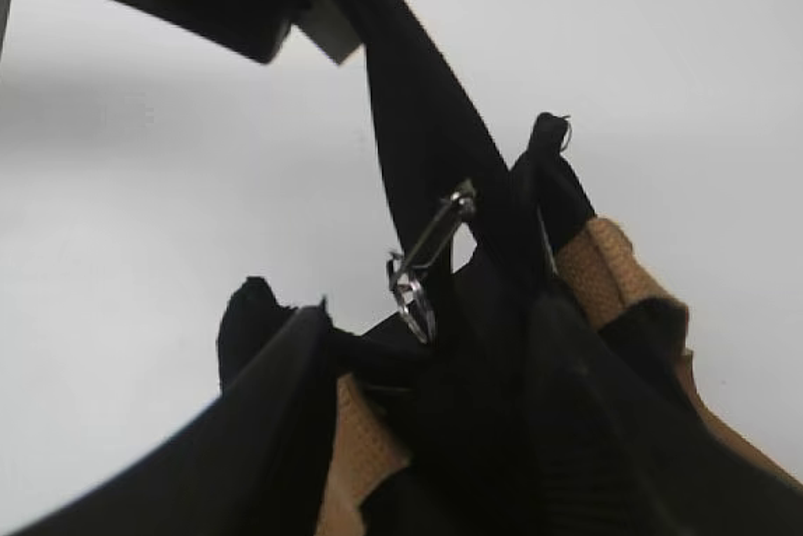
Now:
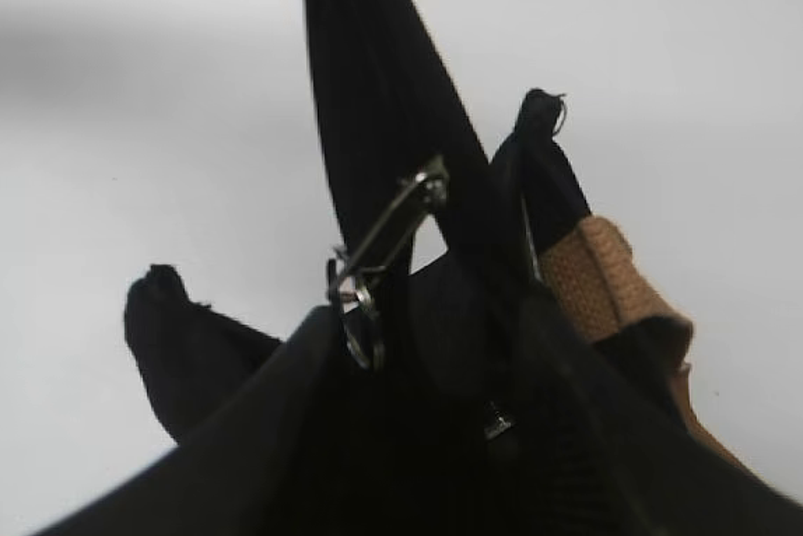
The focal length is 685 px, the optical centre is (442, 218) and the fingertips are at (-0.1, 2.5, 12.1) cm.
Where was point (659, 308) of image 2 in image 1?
[655, 291]
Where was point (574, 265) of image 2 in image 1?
[584, 259]
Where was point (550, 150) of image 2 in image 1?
[558, 163]
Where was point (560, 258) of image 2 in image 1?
[572, 254]
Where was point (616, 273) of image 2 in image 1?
[619, 264]
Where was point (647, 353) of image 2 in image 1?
[649, 334]
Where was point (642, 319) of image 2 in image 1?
[642, 301]
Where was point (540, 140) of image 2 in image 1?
[550, 155]
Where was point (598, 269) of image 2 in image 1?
[603, 261]
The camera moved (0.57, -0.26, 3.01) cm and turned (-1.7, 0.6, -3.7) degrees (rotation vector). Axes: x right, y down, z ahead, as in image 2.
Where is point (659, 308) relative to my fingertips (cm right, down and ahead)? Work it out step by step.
Same point in image 1: (655, 291)
Lens distortion: small
Without the rotation = (655, 291) rotated by (1.7, -0.6, 3.7) degrees = (642, 284)
Shift in y = 284 - 308 = -24 px
Pixels from centre = 284 - 218 = 66 px
Depth = (focal length · move down - pixels from centre · move ahead) / shift = (685 · (-0.26) - 66 · 3.01) / (-24) = (-178.1 - 198.66) / (-24) = -376.76 / (-24) = 15.7 cm
Right of the camera = (x - centre x) · depth / focal length = (659 - 442) · 15.7 / 685 = 5.0 cm
Down from the camera = (y - centre y) · depth / focal length = (308 - 218) · 15.7 / 685 = 2.1 cm
From the fingertips = (right, down, depth) - fingertips = (5.0, 2.1, 15.7) - (-0.1, 2.5, 12.1) = (5.1, -0.4, 3.6) cm
Between the fingers? no
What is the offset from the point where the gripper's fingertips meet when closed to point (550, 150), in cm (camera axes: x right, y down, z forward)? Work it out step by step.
Same point in image 1: (558, 163)
Lens distortion: small
Without the rotation = (558, 163) rotated by (1.7, -0.6, 3.7) degrees = (555, 150)
Shift in x = 555 - 550 = 5 px, too small to triangulate
Depth ≈ 17.2 cm
Right of the camera = (x - centre x) · depth / focal length = (550 - 442) · 17.2 / 685 = 2.7 cm
Down from the camera = (y - centre y) · depth / focal length = (150 - 218) · 17.2 / 685 = -1.7 cm
From the fingertips = (right, down, depth) - fingertips = (2.7, -1.7, 17.2) - (-0.1, 2.5, 12.1) = (2.8, -4.2, 5.1) cm
Between the fingers? no
